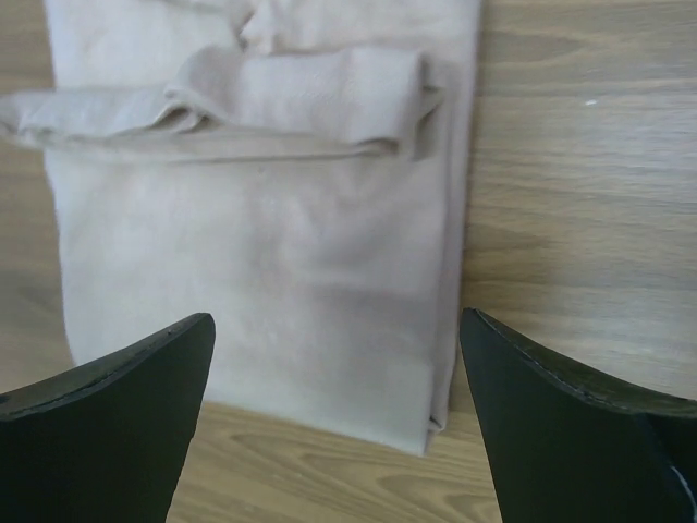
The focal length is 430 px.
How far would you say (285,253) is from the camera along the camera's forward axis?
8.36 inches

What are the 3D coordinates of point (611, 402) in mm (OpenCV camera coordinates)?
(43, 23, 70)

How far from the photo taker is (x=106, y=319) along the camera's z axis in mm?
264

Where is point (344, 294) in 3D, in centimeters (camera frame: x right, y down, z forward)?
(-0.3, 1.4, 20.6)

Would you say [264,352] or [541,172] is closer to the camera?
[541,172]

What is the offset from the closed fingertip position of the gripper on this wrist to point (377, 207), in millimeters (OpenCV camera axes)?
(17, -44, 42)

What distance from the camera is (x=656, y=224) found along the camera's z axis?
0.519 feet

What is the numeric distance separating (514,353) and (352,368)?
118 millimetres

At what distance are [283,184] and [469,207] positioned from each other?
86mm

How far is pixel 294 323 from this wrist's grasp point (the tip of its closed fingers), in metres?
0.074

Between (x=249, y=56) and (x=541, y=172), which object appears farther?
(x=249, y=56)

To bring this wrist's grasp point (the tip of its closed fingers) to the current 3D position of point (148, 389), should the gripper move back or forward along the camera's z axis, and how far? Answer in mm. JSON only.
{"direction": "back", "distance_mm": 48}

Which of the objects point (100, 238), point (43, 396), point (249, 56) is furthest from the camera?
point (100, 238)

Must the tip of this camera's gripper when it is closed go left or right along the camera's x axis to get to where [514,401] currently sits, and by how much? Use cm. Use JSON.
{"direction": "right", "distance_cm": 4.4}

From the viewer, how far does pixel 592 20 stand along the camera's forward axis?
15.1cm

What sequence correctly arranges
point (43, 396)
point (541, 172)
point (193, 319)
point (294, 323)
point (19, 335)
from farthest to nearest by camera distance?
point (19, 335) → point (294, 323) → point (541, 172) → point (193, 319) → point (43, 396)

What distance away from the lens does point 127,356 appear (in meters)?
0.100

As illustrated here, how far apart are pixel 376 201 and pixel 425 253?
32 mm

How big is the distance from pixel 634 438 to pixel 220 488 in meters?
0.265

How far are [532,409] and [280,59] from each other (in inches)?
6.46

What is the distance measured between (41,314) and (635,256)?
33.9 cm

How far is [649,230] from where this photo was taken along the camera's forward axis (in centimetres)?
15.9

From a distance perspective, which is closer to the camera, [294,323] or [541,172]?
[541,172]

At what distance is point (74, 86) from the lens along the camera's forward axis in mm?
232

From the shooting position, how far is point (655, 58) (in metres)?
0.147

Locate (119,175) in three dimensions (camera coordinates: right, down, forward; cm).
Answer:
(-12.7, -4.9, 23.4)

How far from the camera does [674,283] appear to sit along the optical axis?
16.1 centimetres
